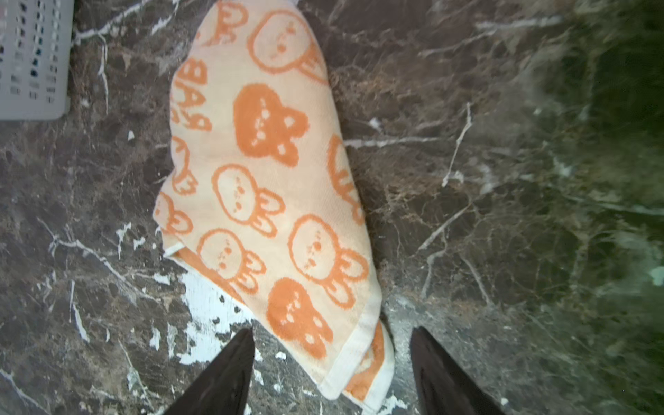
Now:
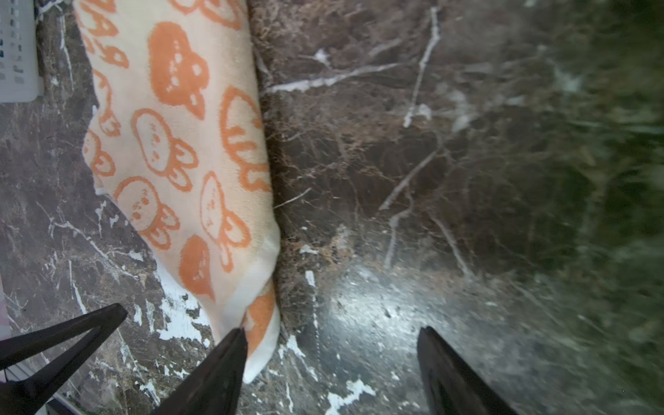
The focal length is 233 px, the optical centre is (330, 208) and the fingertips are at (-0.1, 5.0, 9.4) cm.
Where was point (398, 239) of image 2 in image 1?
[434, 274]
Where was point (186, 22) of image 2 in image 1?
[276, 81]
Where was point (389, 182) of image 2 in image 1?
[427, 228]
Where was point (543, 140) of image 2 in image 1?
[546, 207]
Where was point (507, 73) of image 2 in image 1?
[521, 157]
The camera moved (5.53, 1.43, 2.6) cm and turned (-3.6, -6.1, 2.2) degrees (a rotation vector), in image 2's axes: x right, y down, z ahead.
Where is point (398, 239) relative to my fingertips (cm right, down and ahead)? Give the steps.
Same point in image 1: (434, 274)
Lens distortion: small
Corrected for the turn = (434, 274) rotated by (3.6, 6.1, -2.2) degrees = (466, 257)
Parallax in x = 466 - 398 = 68 px
Pixels from centre = 466 - 330 = 136 px
Depth = (focal length × move right - pixels from centre × move ahead) / parallax = (233 × 5.53 - 136 × 2.6) / 68 = (1288.49 - 353.6) / 68 = 934.89 / 68 = 13.7 cm
Right of the camera = (x - centre x) × depth / focal length = (398 - 330) × 13.7 / 233 = 4.0 cm
Down from the camera = (y - centre y) × depth / focal length = (239 - 208) × 13.7 / 233 = 1.8 cm
Offset = (right, down, depth) - fingertips = (4.0, 1.8, 13.7) - (-0.1, 5.0, 9.4) = (4.1, -3.2, 4.3) cm
Would closing now pinch that exact spot? no
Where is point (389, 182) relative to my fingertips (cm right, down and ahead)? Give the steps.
Same point in image 1: (427, 228)
Lens distortion: small
Corrected for the turn = (427, 228) rotated by (3.6, 6.1, -2.2) degrees = (458, 210)
Parallax in x = 458 - 389 = 69 px
Pixels from centre = 458 - 330 = 128 px
Depth = (focal length × move right - pixels from centre × move ahead) / parallax = (233 × 5.53 - 128 × 2.6) / 69 = (1288.49 - 332.8) / 69 = 955.69 / 69 = 13.9 cm
Right of the camera ≈ 3.5 cm
Down from the camera ≈ -1.4 cm
Offset = (right, down, depth) - fingertips = (3.5, -1.4, 13.9) - (-0.1, 5.0, 9.4) = (3.6, -6.4, 4.5) cm
Would closing now pinch that exact spot? no
